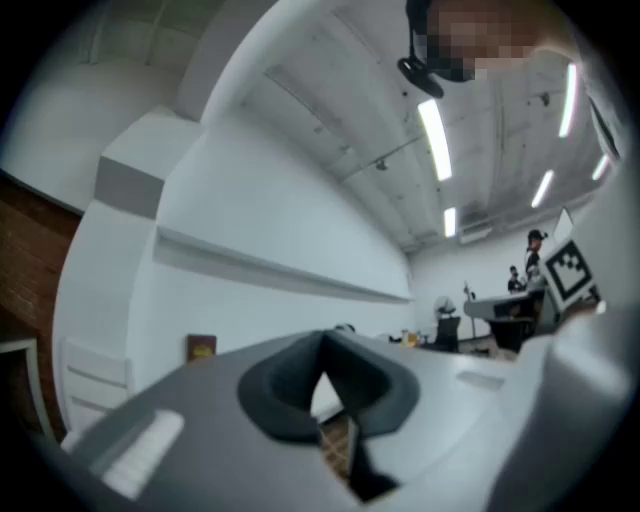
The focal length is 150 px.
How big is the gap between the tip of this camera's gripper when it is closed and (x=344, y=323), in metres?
1.630

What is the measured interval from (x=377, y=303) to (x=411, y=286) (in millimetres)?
2605

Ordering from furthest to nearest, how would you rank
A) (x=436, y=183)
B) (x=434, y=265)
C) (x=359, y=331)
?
1. (x=434, y=265)
2. (x=436, y=183)
3. (x=359, y=331)

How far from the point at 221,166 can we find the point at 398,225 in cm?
349.7

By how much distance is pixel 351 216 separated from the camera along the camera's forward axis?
2.100 m

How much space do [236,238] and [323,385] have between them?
95.7 cm

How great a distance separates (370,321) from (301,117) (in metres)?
2.737

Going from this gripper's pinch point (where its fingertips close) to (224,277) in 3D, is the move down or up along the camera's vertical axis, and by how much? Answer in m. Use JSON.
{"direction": "down", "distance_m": 0.082}

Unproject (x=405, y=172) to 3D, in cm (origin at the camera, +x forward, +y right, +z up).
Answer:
(219.8, 146.1, 143.9)

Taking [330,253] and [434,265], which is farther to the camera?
[434,265]

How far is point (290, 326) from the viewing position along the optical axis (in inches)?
42.85

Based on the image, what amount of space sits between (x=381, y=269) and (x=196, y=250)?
2.429 m

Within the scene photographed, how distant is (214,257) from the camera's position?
0.828 meters

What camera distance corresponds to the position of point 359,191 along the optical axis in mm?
2395

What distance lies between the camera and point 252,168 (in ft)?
3.380

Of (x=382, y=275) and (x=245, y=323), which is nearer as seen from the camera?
(x=245, y=323)

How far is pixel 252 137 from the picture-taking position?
3.639 ft

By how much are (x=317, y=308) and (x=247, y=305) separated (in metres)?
0.652

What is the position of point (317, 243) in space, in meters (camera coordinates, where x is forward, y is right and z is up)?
(1.361, -0.028, 0.113)

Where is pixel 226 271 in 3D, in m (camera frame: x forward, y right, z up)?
(0.863, -0.596, -0.099)

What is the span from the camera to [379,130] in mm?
1590

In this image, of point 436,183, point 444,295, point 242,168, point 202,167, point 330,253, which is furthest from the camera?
point 444,295

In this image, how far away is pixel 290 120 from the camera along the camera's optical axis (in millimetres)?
1357

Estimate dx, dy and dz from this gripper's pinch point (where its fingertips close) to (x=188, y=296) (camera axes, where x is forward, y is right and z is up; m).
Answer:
(0.552, -0.738, -0.172)

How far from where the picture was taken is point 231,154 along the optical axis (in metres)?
0.912

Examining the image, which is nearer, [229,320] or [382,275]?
[229,320]

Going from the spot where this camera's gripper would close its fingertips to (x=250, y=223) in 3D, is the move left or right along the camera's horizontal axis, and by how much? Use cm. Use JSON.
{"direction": "left", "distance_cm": 46.2}
